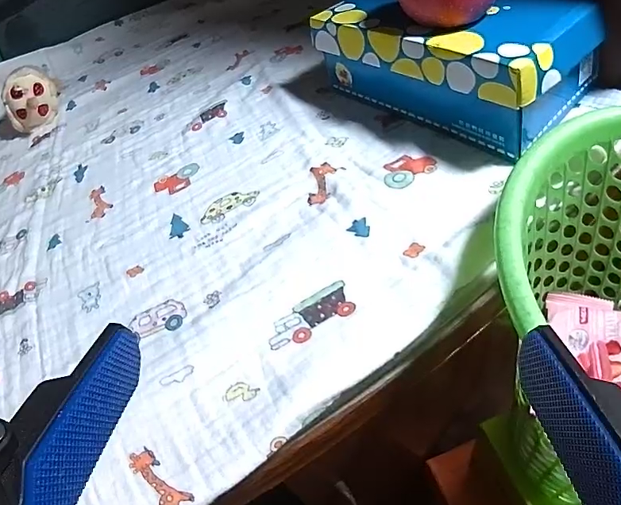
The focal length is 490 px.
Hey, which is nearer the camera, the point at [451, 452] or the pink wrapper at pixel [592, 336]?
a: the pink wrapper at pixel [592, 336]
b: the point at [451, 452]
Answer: a: the pink wrapper at pixel [592, 336]
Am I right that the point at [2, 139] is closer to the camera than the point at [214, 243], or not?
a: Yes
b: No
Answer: b: No
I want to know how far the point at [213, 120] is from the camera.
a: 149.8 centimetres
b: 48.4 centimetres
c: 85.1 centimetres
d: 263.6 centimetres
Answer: b: 48.4 centimetres
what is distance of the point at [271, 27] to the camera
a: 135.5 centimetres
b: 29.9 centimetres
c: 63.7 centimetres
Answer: c: 63.7 centimetres
